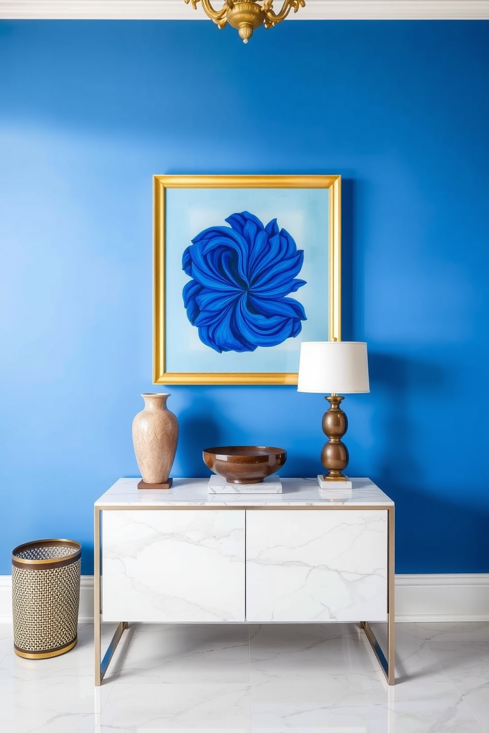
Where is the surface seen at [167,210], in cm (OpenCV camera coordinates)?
(-35, -71, 256)

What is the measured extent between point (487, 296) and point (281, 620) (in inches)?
66.7

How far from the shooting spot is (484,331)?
2.62 meters

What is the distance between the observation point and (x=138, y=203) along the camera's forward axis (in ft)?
8.48

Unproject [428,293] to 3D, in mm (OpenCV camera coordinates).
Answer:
(849, -339, 2605)

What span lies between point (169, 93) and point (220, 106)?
0.80 ft

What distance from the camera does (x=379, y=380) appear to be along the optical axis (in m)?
2.61

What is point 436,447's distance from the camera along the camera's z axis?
262cm

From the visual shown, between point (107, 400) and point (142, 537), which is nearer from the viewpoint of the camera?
point (142, 537)

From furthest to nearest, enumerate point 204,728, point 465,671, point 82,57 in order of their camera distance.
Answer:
point 82,57 → point 465,671 → point 204,728

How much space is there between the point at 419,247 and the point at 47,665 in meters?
2.38

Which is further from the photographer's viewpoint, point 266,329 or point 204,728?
point 266,329

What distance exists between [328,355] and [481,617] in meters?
1.47

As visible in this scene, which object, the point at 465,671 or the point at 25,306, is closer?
the point at 465,671

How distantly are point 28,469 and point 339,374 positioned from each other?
1.50 meters

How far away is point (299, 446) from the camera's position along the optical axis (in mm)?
2613

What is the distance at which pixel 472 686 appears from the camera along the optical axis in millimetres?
2078

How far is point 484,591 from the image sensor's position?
2609 millimetres

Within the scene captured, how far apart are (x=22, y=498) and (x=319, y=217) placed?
1.88m

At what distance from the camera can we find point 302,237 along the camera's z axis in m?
2.57

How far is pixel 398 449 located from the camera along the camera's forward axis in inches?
103

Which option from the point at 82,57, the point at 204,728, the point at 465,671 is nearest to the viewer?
the point at 204,728

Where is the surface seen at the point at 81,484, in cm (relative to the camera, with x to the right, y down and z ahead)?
(-76, 55, 262)
